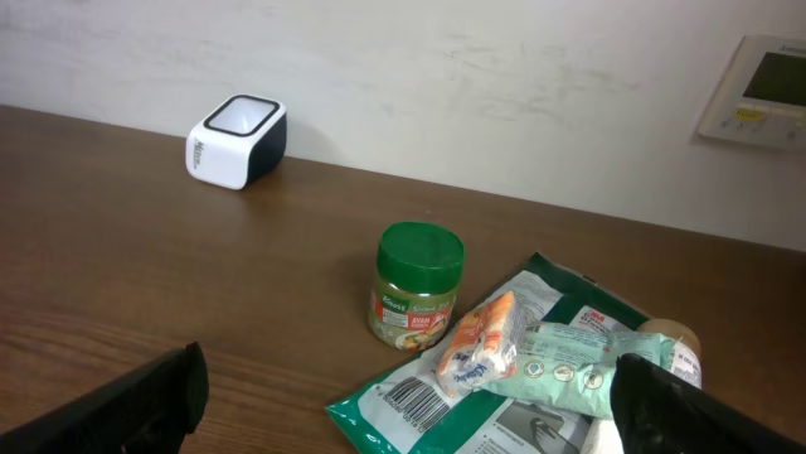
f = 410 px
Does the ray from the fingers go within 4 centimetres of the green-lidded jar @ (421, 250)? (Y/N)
N
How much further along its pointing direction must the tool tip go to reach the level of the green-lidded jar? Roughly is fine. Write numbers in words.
Nineteen centimetres
